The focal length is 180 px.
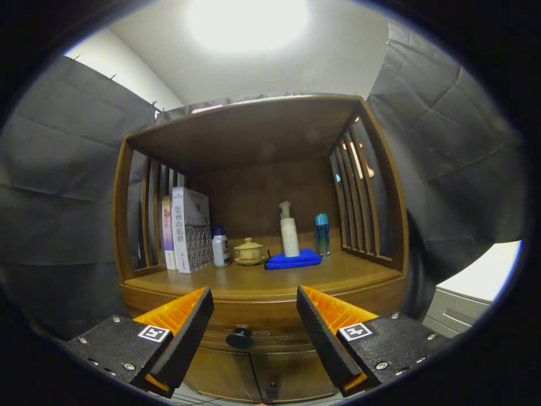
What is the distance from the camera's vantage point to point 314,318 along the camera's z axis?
9.2cm

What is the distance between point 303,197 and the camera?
2.131ft

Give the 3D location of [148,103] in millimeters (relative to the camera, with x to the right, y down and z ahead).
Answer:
(-1042, -1040, 1133)

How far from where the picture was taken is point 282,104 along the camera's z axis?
33.2 centimetres

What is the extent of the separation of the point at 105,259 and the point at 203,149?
2.800ft

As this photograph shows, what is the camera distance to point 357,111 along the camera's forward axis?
332mm

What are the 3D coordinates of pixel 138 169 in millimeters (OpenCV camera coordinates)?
(-883, -275, 1005)

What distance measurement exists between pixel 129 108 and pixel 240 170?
118.9 centimetres

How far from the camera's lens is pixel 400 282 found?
0.705 ft

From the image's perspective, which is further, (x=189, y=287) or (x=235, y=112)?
(x=235, y=112)

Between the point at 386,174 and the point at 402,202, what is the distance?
0.065 metres

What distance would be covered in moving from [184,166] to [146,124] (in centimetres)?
106.1

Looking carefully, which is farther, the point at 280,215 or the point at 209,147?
the point at 280,215

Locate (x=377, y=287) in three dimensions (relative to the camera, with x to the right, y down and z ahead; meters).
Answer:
(0.168, 0.144, 0.218)

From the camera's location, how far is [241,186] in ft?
2.198

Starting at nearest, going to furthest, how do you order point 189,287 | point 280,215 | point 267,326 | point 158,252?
point 267,326, point 189,287, point 158,252, point 280,215

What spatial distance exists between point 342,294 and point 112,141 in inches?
53.71

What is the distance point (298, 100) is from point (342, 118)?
133 mm

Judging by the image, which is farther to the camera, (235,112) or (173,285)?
(235,112)

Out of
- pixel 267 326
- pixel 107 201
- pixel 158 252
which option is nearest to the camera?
pixel 267 326

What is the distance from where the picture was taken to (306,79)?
6.027 feet

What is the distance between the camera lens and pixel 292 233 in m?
0.553

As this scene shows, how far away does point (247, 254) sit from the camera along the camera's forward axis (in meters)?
0.480
